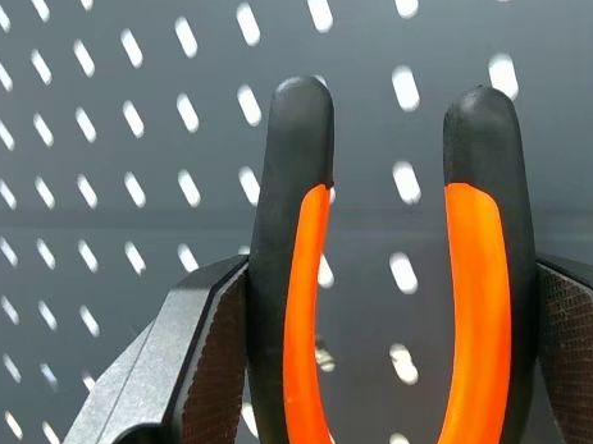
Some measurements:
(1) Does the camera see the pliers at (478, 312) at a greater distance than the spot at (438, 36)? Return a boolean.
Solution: false
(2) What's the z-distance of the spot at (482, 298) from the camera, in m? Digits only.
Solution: 0.079
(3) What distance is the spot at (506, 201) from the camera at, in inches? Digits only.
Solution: 3.2
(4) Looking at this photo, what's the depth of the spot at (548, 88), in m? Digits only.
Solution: 0.117
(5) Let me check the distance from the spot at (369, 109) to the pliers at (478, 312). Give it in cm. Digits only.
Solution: 7.5
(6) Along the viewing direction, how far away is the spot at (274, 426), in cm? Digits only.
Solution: 8.2
